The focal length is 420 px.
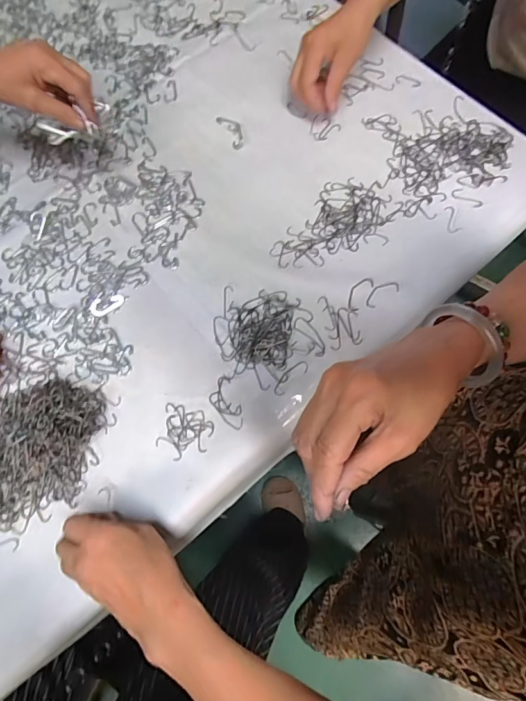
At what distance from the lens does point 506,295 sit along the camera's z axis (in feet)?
1.05

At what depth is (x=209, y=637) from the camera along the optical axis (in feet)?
0.97

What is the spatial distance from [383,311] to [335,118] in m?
0.27

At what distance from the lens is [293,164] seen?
0.53 metres

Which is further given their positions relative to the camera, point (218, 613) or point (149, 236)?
point (218, 613)

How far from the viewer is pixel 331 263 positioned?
484mm

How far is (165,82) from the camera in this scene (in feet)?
1.85

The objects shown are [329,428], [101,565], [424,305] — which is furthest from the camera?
[424,305]

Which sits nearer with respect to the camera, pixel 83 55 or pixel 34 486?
pixel 34 486

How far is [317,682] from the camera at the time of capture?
1.07 m

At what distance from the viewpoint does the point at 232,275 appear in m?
0.48

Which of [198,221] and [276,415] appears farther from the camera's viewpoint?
[198,221]

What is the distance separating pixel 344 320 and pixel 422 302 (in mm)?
91

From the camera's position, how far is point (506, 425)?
376 mm

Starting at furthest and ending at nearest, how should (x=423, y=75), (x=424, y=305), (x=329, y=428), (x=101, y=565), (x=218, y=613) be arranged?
(x=218, y=613)
(x=423, y=75)
(x=424, y=305)
(x=101, y=565)
(x=329, y=428)

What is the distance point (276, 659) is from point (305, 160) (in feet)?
3.90

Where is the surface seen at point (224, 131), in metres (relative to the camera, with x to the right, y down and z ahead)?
(-0.050, -0.287, 0.544)

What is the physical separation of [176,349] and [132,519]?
0.18 meters

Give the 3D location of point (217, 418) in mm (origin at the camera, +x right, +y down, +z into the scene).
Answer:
(-48, 72, 439)

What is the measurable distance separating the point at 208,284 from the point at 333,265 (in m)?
0.15

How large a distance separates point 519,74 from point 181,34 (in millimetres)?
521

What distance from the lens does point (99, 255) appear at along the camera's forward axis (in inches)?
19.79

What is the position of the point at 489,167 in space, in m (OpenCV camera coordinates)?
(0.276, -0.223, 0.509)
